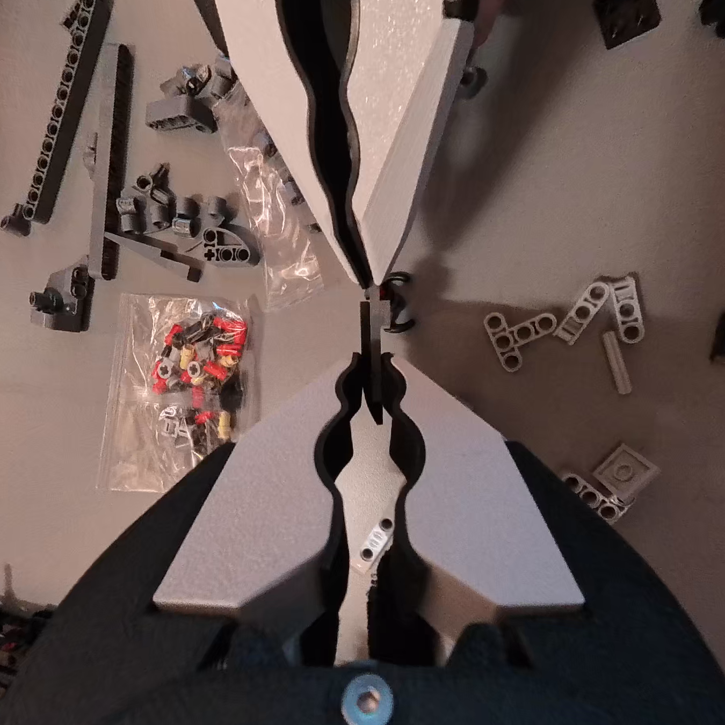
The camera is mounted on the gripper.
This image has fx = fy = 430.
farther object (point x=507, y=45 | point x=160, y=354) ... point x=160, y=354
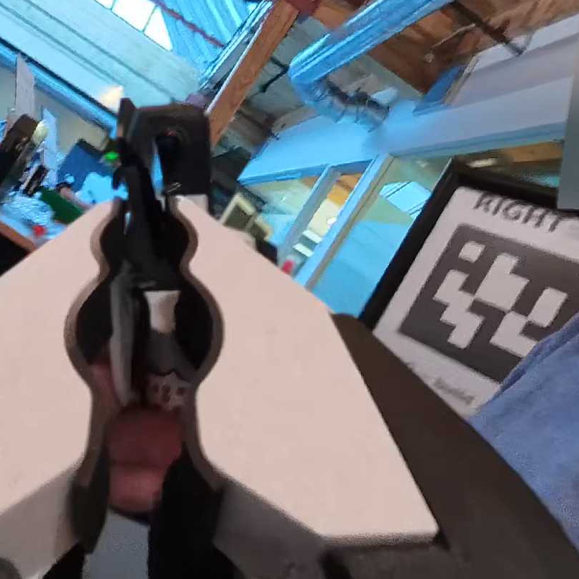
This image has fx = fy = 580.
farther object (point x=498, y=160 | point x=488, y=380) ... point x=498, y=160
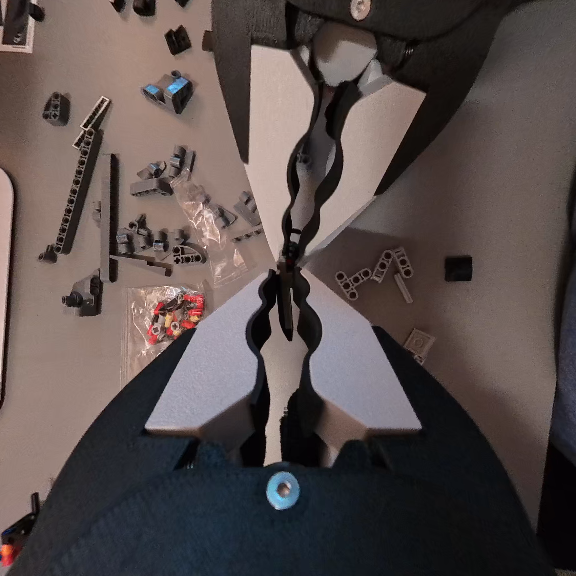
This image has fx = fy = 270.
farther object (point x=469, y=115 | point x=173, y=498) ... point x=469, y=115
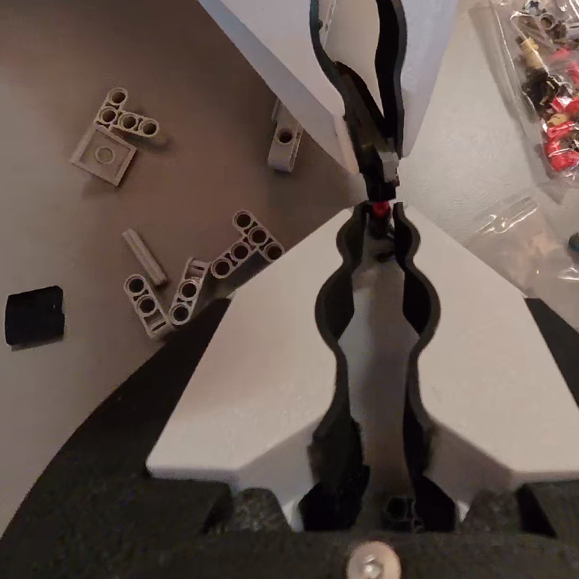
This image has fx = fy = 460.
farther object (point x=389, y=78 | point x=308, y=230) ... point x=308, y=230
